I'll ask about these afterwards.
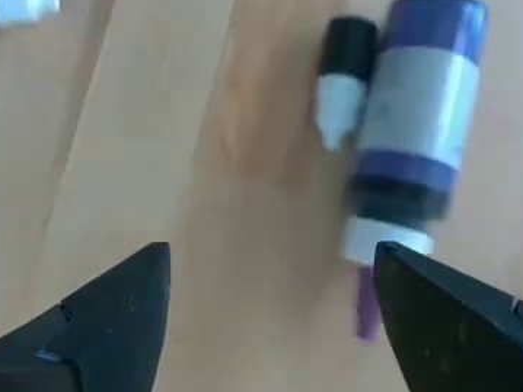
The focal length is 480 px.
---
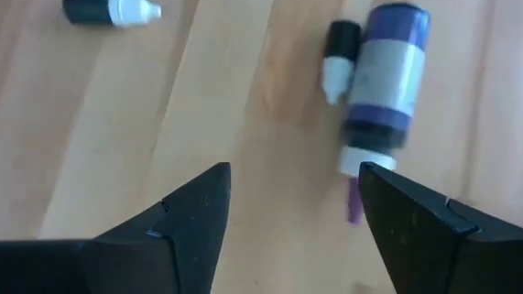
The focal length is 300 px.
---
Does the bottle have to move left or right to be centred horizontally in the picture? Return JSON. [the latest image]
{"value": "left"}
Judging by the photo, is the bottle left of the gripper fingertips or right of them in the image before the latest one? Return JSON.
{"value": "right"}
